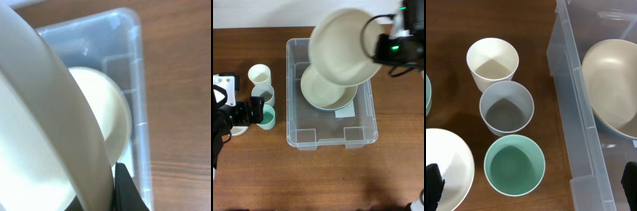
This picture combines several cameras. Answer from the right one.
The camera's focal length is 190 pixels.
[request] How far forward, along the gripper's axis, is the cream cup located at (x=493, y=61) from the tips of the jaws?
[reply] 0.276 m.
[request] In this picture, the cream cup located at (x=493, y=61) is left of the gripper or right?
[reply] Left.
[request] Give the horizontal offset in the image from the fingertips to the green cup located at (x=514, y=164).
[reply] Left by 0.033 m.
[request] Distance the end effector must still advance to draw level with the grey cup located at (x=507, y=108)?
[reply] 0.238 m.
